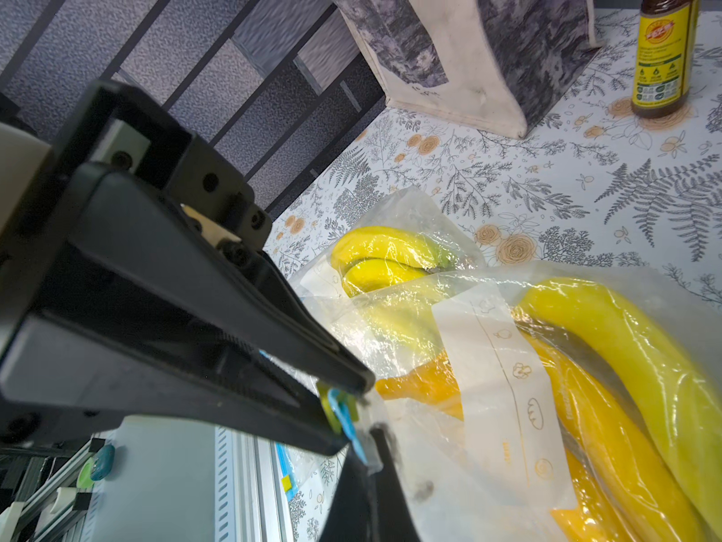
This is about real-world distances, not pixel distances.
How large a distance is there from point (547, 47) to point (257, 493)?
0.648m

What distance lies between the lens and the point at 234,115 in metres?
0.629

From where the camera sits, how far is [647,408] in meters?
0.170

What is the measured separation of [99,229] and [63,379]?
0.117 ft

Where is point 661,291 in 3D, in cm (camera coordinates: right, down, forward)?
(25.3, 1.6, 25.3)

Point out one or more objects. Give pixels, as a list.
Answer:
- zip-top bag (511, 357)

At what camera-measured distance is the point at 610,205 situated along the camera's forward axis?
307 mm

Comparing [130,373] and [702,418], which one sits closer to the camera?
[130,373]

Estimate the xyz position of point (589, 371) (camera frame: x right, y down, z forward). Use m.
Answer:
(0.151, 0.062, 0.200)

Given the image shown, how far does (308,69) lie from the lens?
24.87 inches

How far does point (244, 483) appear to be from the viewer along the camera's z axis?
0.408 m

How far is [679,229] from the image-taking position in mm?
265

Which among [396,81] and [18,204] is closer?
[18,204]

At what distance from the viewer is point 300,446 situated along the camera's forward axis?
0.298ft

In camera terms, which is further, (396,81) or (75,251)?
(396,81)

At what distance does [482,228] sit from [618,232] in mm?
133

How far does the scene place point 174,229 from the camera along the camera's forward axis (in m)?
0.076

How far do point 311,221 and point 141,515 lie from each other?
0.553 meters
